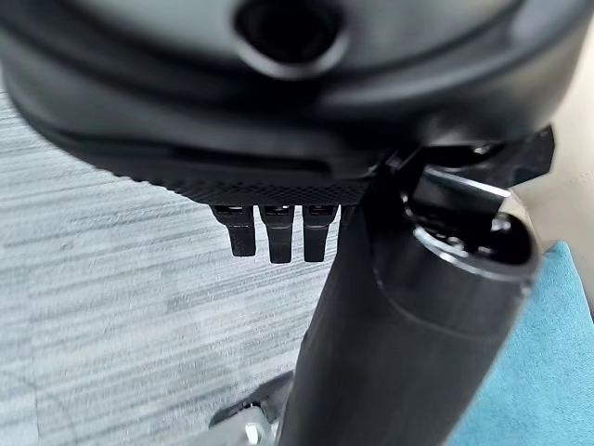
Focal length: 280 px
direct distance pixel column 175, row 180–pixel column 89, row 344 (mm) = 597
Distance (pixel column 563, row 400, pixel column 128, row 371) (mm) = 680
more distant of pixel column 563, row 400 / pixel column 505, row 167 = pixel column 563, row 400
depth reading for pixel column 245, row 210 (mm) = 112
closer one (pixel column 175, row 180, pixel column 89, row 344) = pixel column 175, row 180
